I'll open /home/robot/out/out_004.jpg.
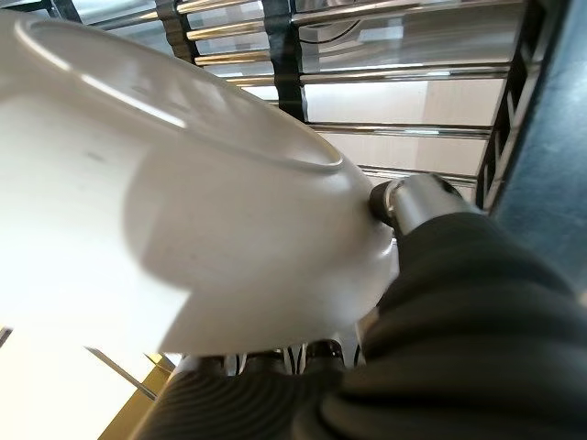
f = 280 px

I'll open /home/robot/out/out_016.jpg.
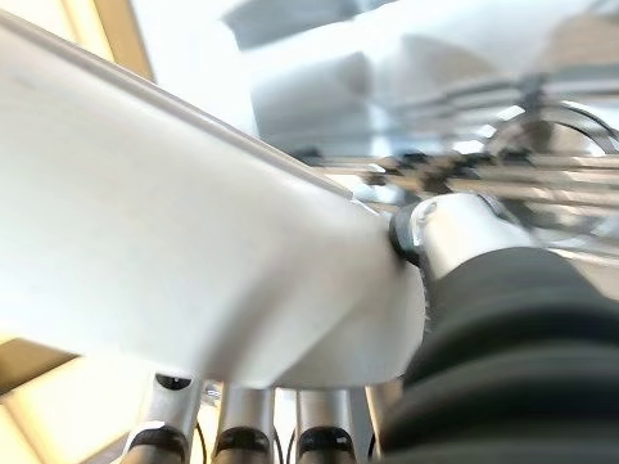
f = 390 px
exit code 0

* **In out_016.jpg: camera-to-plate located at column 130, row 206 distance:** 6.9 centimeters.
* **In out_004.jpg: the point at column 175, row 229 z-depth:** 6.9 centimeters.
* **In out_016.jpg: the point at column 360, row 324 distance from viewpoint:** 8.8 centimeters.
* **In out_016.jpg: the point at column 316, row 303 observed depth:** 8.4 centimeters.
